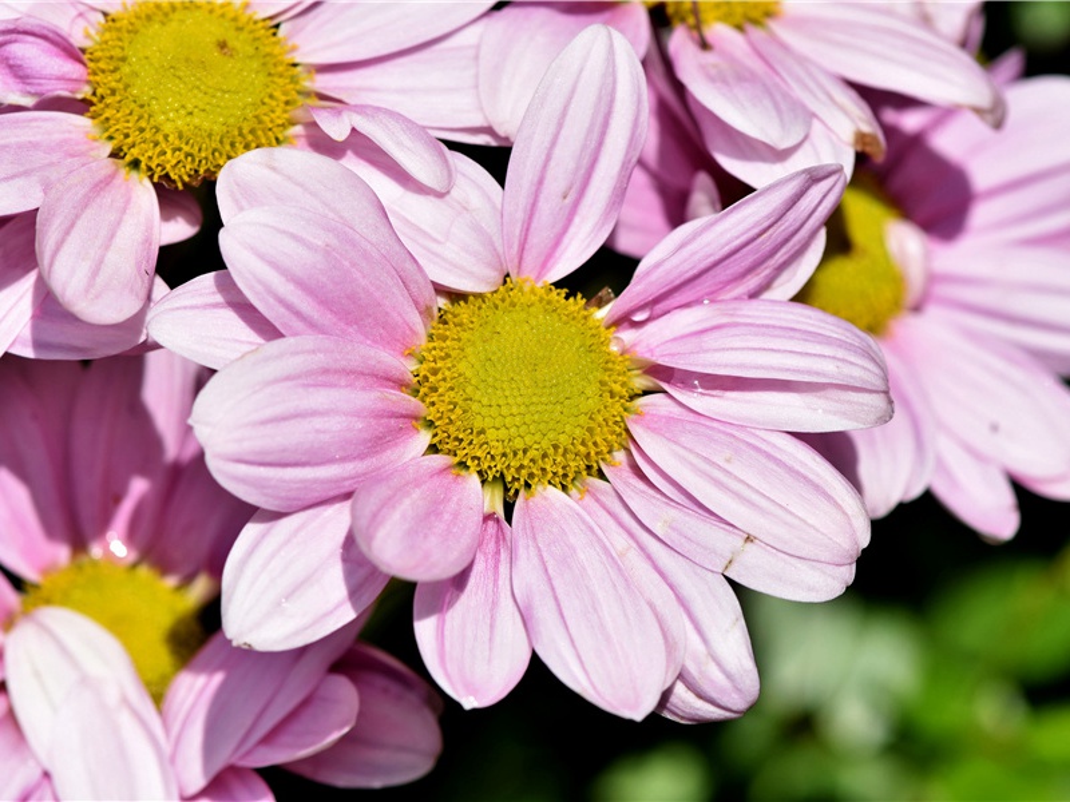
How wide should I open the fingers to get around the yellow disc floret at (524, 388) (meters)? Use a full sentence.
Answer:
Side to side, the width of the yellow disc floret at (524, 388) is about 0.018 m.
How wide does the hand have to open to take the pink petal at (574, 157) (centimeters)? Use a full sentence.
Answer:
The real width of the pink petal at (574, 157) is roughly 0.9 cm.
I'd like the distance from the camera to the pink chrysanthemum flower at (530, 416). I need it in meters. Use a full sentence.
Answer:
Seen from the camera, the pink chrysanthemum flower at (530, 416) lies at a depth of 0.156 m.
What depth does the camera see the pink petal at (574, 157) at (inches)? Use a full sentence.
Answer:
Measured from the camera, the pink petal at (574, 157) is 6.0 in away.
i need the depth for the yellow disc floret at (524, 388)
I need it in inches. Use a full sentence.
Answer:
The yellow disc floret at (524, 388) sits 6.1 in from the camera.
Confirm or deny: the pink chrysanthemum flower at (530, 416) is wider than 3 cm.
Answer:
yes
